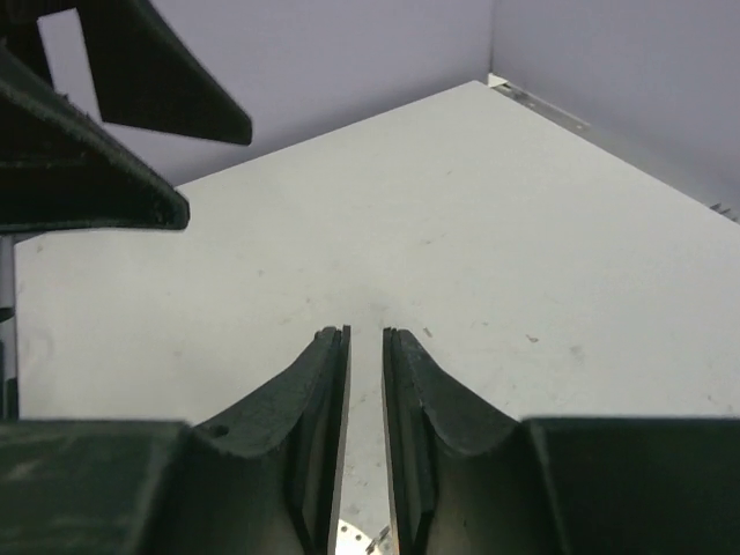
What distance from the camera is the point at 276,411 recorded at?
0.085 m

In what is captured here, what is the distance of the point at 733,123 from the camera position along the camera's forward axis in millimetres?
533

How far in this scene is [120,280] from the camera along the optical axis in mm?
550

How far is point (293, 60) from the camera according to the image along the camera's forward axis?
2.203ft

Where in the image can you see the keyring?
(354,539)

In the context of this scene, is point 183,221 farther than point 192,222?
No

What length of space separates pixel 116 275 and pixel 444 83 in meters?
0.573

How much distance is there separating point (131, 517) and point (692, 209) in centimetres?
64.2

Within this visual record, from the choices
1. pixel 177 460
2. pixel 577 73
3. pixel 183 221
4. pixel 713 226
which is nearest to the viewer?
pixel 177 460

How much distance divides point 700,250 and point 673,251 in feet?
0.085

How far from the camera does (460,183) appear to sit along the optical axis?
0.621 metres

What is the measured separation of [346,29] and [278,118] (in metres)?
0.152

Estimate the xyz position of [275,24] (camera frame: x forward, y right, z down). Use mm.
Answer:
(631, -119, -319)

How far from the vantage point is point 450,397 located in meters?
0.092

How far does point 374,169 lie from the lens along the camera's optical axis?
0.660m

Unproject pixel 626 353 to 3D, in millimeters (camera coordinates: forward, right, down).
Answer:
(422, 218, 64)

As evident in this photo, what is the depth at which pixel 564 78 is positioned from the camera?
717 millimetres

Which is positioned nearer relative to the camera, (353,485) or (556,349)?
(353,485)
